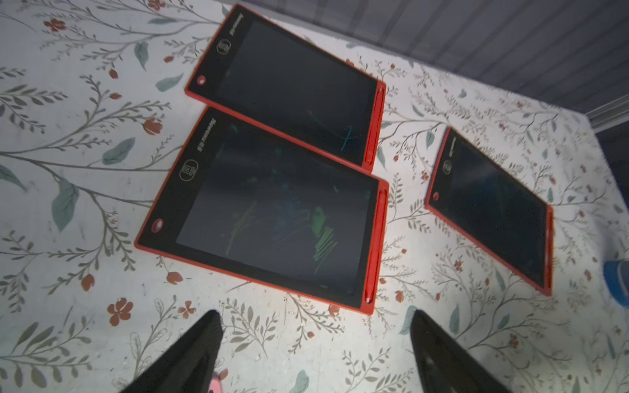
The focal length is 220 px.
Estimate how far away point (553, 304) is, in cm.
30.5
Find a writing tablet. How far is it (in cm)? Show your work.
Position in the image: (265, 210)
Endpoints: (168, 175), (383, 239)
Apparent size = sqrt((383 - 168)^2 + (239 - 175)^2) = 224 px
Physical size: about 22.3 cm
Distance = focal length * physical size / apparent size = 220 * 22.3 / 224 = 21.9 cm
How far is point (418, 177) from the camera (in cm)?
29.5
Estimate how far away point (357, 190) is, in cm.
25.4
